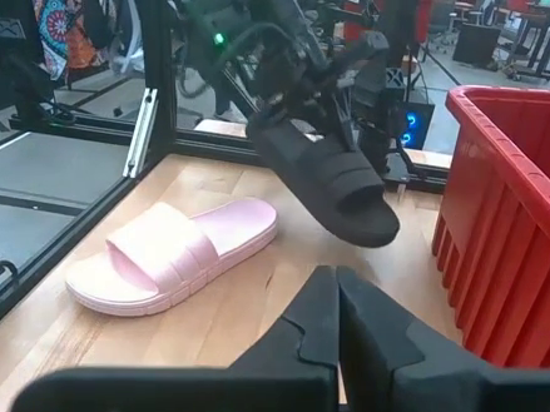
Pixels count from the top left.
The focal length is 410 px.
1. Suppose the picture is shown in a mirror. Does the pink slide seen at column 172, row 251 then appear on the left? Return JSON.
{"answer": "no"}
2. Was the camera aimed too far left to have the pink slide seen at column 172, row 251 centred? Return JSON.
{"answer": "no"}
